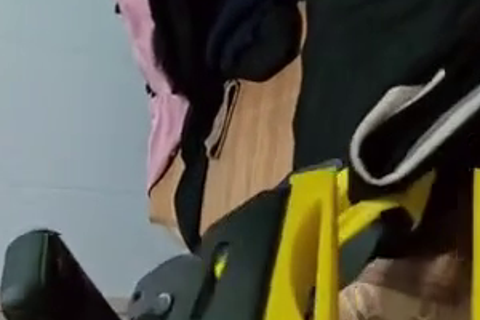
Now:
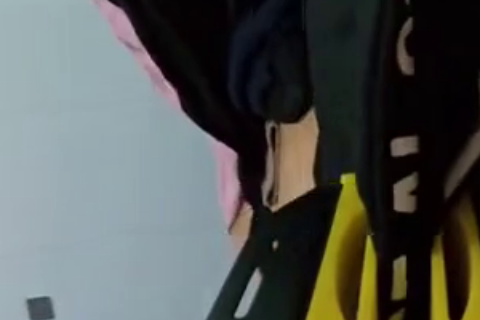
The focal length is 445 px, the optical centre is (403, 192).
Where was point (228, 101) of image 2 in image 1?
[201, 54]
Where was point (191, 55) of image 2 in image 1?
[184, 2]
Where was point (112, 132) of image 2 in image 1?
[50, 75]
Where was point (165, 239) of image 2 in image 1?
[76, 194]
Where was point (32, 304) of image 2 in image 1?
out of view
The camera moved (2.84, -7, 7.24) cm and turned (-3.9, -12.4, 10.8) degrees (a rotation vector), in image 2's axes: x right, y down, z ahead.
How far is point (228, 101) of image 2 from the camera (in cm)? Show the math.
Same point in image 1: (201, 54)
Lens distortion: too large to triangulate
Depth by eye ≈ 49.4 cm
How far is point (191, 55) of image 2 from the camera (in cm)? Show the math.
Same point in image 1: (184, 2)
Lens distortion: too large to triangulate
Depth by eye ≈ 42.8 cm
